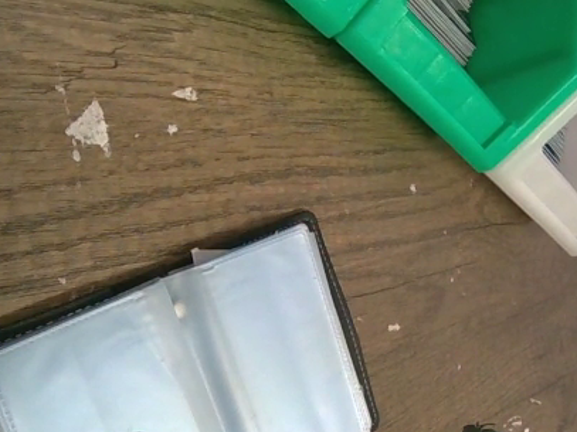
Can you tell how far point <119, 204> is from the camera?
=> around 19.0 cm
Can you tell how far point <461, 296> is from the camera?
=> around 31.8 cm
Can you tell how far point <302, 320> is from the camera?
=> around 21.8 cm
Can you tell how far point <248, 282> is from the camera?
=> around 20.4 cm
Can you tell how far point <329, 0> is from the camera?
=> around 22.9 cm
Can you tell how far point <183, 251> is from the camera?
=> around 20.3 cm
